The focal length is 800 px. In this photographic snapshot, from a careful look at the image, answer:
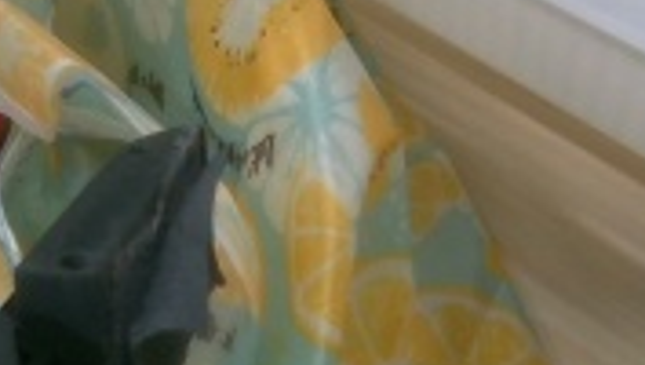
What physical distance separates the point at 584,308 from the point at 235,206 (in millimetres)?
117

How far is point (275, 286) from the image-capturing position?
0.431ft

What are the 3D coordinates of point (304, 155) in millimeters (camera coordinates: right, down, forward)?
(-3, -5, 136)

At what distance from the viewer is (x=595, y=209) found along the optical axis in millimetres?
236

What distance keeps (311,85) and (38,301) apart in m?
0.080

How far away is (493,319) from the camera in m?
0.188

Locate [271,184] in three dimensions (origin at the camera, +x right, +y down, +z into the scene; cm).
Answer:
(-0.9, 0.0, 14.0)

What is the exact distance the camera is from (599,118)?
7.89 inches

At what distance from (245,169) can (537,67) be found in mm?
95

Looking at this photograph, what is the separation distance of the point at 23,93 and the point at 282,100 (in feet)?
0.174

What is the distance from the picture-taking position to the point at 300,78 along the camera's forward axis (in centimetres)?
14.2

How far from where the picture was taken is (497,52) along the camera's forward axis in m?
0.213

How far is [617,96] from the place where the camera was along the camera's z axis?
19.0cm

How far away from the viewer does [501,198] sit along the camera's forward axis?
24.3 centimetres

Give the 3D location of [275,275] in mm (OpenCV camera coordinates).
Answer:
(-8, 15, 132)

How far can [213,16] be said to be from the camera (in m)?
0.169

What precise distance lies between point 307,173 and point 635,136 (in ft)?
0.332

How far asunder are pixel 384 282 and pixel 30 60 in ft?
0.264
